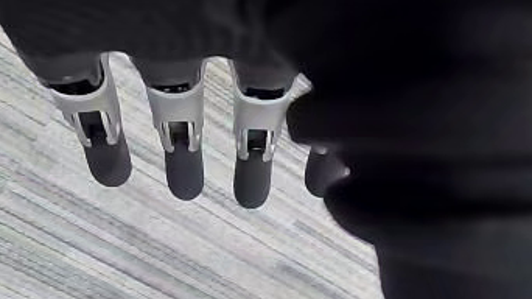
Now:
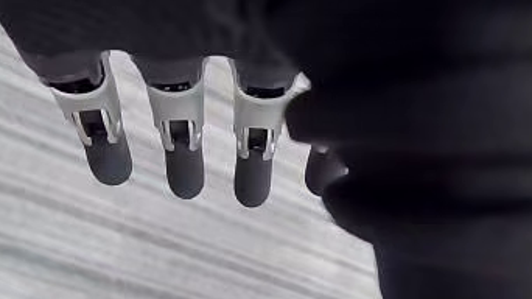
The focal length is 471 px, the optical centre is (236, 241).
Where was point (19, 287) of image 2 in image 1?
[292, 291]
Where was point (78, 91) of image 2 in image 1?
on the gripper
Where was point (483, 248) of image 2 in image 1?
on the gripper
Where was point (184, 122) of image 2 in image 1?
on the gripper
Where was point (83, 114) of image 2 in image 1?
on the gripper
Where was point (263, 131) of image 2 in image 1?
on the gripper
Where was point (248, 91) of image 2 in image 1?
on the gripper
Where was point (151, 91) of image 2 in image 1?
on the gripper
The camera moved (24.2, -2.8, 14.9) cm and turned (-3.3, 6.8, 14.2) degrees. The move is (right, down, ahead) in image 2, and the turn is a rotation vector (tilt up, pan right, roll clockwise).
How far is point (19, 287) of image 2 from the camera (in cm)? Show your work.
In image 1: (292, 291)
Lens distortion: small
Corrected for the turn = (292, 291) rotated by (3.3, -6.8, -14.2) degrees = (243, 255)
Shift in x = 243 - 19 = 224 px
Pixels from centre = 243 - 236 = 7 px
Depth = (focal length × move right - pixels from centre × move ahead) / shift = (471 × 24.2 - 7 × 14.9) / 224 = (11398.2 - 104.3) / 224 = 11293.9 / 224 = 50.4 cm
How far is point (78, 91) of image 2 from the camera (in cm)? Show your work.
In image 1: it moves with the camera, so can't triangulate
Depth ≈ 12.9 cm
